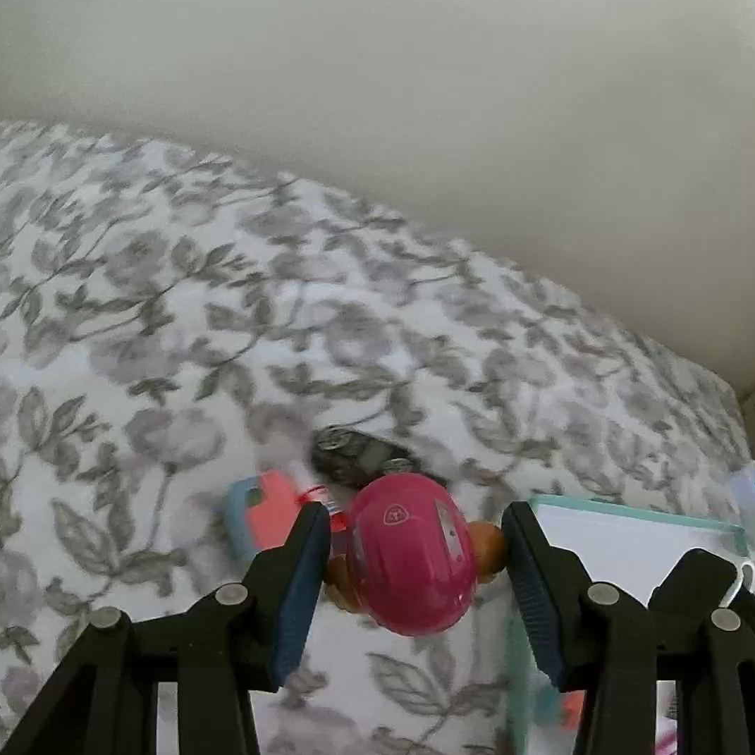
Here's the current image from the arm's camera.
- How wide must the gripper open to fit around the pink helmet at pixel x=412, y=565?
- My estimate is 2.9 cm.
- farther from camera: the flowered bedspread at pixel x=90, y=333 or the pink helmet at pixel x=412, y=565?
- The more distant is the flowered bedspread.
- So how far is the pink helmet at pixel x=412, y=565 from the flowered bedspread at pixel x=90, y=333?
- Just about 31.1 cm.
